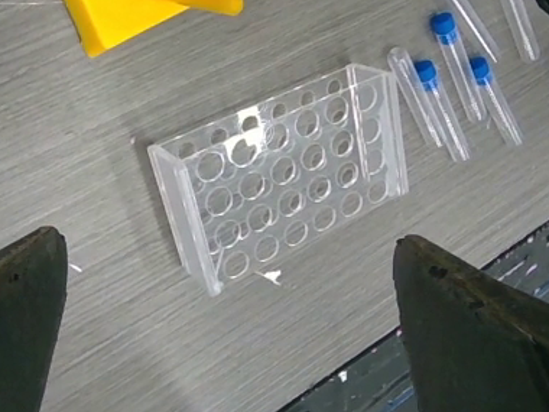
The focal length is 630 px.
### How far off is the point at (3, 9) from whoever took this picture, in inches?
Maybe 9.8 in.

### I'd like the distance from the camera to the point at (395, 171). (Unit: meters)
Looks like 0.359 m.

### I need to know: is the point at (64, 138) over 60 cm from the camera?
No.

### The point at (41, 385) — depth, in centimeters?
The point at (41, 385) sits about 13.0 cm away.

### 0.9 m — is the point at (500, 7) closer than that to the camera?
Yes.

